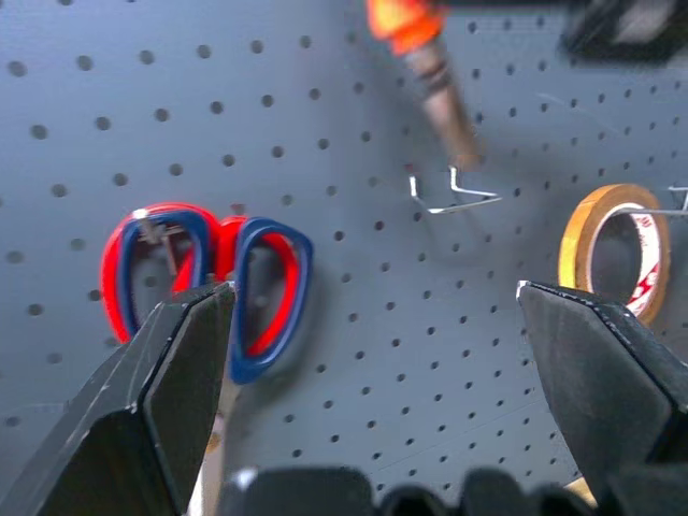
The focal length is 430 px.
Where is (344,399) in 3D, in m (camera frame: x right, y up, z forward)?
(0.000, -0.083, 0.251)

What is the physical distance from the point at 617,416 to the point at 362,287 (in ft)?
0.569

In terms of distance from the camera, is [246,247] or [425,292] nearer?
[246,247]

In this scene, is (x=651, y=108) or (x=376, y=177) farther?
(x=651, y=108)

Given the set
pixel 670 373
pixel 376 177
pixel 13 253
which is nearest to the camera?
pixel 670 373

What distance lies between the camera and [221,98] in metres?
0.198

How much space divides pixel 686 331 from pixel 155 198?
0.419 metres

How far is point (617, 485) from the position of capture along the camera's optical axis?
5.1 cm

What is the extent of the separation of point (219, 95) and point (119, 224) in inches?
2.97

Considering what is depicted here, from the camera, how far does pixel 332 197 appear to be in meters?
0.225

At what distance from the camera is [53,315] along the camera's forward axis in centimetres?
18.9

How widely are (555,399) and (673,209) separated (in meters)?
0.316

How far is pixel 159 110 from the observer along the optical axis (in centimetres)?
19.1

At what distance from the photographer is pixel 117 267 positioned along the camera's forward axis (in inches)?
7.17

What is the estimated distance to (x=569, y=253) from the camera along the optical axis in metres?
0.263

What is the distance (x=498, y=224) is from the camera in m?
0.265

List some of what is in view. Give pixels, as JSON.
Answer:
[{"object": "bare wire hook", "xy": [442, 209]}]

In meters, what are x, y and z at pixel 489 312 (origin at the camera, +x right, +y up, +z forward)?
(0.095, -0.034, 0.277)
